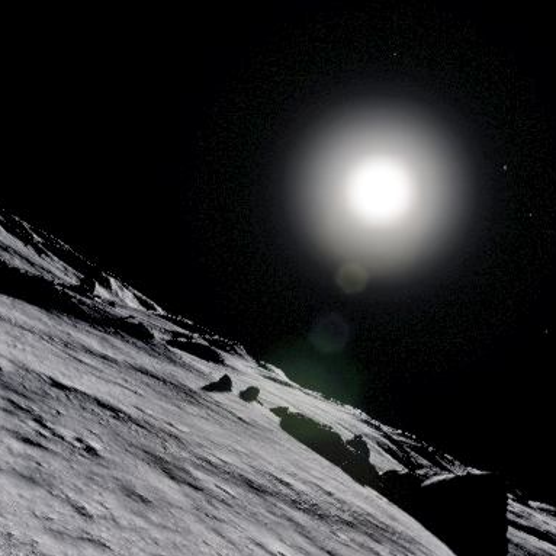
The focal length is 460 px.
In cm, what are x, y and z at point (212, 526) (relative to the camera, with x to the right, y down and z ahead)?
(-153, 622, 1155)

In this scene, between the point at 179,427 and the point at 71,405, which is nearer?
the point at 71,405

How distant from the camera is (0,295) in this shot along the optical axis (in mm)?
37919

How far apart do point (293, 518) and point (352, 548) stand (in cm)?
217

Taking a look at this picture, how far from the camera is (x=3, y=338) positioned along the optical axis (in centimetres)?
2263

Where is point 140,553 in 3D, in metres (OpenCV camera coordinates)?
(-2.45, 5.11, 8.69)

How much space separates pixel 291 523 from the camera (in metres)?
14.7

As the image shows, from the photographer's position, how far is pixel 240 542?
11300 mm

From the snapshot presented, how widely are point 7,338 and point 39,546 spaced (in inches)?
696

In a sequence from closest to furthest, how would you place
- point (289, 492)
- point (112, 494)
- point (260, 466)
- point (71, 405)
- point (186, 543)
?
point (186, 543) → point (112, 494) → point (71, 405) → point (289, 492) → point (260, 466)

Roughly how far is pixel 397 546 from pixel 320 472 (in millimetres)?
8580

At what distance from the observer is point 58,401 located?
16.5 meters

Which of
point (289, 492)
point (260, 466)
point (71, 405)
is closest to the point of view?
point (71, 405)

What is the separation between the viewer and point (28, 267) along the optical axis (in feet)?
206

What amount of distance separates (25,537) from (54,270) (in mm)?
73855

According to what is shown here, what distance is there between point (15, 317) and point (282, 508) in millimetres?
22543

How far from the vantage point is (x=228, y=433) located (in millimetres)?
25268

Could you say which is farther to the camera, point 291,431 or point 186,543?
point 291,431

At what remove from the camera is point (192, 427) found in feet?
74.1

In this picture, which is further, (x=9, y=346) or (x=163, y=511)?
(x=9, y=346)

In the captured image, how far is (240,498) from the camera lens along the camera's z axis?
48.9 ft

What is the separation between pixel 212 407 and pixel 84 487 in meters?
21.3

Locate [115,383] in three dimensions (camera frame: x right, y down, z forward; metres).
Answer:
(-7.93, 5.50, 24.59)
